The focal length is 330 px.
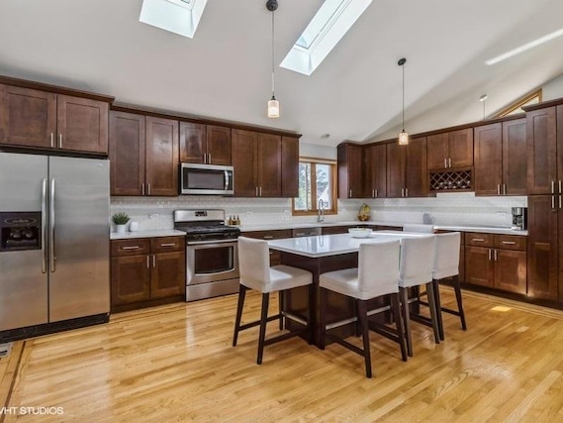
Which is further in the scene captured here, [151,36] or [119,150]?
[119,150]

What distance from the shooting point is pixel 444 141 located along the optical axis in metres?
5.19

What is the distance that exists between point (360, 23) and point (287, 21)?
87 cm

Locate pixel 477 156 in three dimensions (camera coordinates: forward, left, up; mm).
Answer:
(4780, -2931, 828)

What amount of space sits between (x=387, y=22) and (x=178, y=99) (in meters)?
2.75

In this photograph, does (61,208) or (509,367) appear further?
(61,208)

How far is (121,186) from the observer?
162 inches

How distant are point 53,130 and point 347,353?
3.53 metres

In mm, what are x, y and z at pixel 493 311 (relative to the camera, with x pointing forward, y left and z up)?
(3697, -2455, -1157)

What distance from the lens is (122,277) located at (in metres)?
3.81

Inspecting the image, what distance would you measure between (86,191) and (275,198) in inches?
117

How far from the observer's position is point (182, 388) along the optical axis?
226cm

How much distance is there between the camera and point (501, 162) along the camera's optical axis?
4.51m

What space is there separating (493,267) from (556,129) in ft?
6.03

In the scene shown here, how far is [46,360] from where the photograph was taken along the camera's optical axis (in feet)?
8.99

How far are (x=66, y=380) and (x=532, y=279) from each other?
4.84 m

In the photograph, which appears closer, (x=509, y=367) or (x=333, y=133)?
(x=509, y=367)

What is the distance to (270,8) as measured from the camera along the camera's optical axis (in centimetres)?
330

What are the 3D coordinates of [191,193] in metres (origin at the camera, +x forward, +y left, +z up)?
(4.55, 1.23, 0.24)

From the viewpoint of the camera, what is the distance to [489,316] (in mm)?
3535

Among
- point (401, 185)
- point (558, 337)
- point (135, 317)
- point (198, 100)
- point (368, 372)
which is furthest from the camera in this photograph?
point (401, 185)

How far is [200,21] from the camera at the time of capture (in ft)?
11.0

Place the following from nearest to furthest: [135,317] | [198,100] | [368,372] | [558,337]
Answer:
[368,372], [558,337], [135,317], [198,100]
